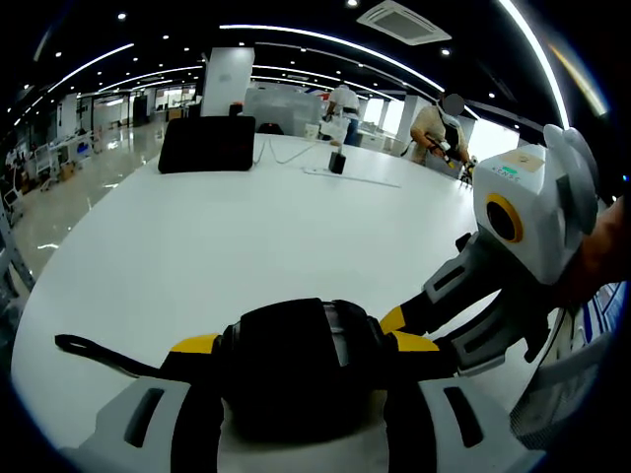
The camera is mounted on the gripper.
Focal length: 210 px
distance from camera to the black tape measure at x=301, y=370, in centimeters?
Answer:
~6.9 cm
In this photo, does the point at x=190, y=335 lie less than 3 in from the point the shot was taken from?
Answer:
no
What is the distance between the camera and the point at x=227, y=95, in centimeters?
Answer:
~366.3 cm
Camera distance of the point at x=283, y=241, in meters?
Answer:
~0.265 m
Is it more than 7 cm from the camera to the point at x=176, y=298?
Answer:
yes
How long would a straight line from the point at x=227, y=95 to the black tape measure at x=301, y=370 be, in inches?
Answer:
~208.4 in
